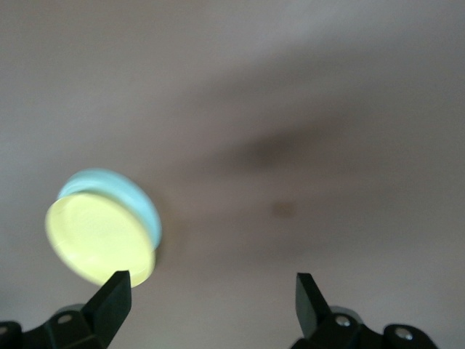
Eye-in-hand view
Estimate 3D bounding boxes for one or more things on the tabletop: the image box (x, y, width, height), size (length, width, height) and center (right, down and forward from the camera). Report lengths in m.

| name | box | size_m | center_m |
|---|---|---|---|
| light blue plastic lid | [57, 168, 104, 81] | [0.173, 0.080, 0.015] | [-0.178, 0.042, 0.436] |

